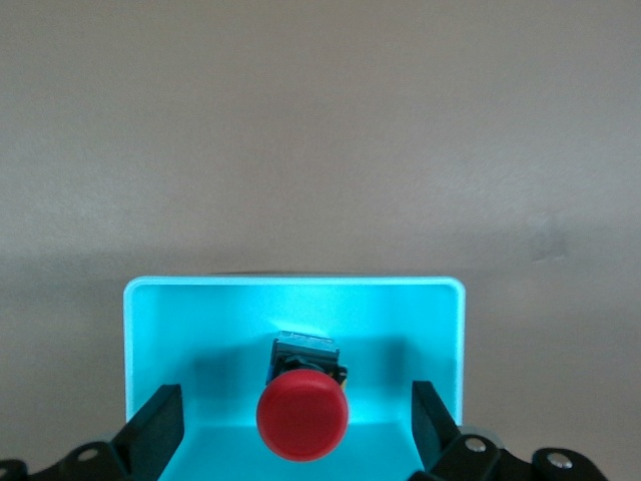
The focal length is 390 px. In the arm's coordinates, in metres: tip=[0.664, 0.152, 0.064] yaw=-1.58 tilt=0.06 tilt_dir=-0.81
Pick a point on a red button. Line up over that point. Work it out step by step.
Red button: pixel (301, 415)
Spot straight below the gripper: (299, 391)
Gap right in the image: about 0.001 m
Gap up in the image: about -0.007 m
Image right, in the arm's axes = (cos(yaw), sin(yaw)) = (cos(-1.58), sin(-1.58)) = (-0.009, -1.000)
Image up, in the arm's axes = (-sin(yaw), cos(yaw)) = (1.000, -0.009)
Move = gap right * image right + gap up * image up = 0.001 * (-0.009, -1.000) + (-0.007) * (1.000, -0.009) = (-0.007, -0.001) m
Goal = tip + move = (0.664, 0.152) + (-0.007, -0.001) = (0.657, 0.151) m
Length of the move = sqrt((-0.007)^2 + (-0.001)^2) = 0.007 m
Lined up before the move (within 0.02 m)? 0.007 < 0.02, so yes
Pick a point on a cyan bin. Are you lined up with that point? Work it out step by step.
Cyan bin: pixel (151, 332)
Spot straight below the gripper: (299, 391)
Gap right in the image: about -0.068 m
Gap up in the image: about 0.022 m
Image right, in the arm's axes = (cos(yaw), sin(yaw)) = (cos(-1.58), sin(-1.58)) = (-0.009, -1.000)
Image up, in the arm's axes = (-sin(yaw), cos(yaw)) = (1.000, -0.009)
Move = gap right * image right + gap up * image up = -0.068 * (-0.009, -1.000) + 0.022 * (1.000, -0.009) = (0.023, 0.068) m
Goal = tip + move = (0.664, 0.152) + (0.023, 0.068) = (0.687, 0.220) m
Length of the move = sqrt(0.023^2 + 0.068^2) = 0.072 m
Lined up (within 0.02 m)? 0.072 >= 0.02, so no
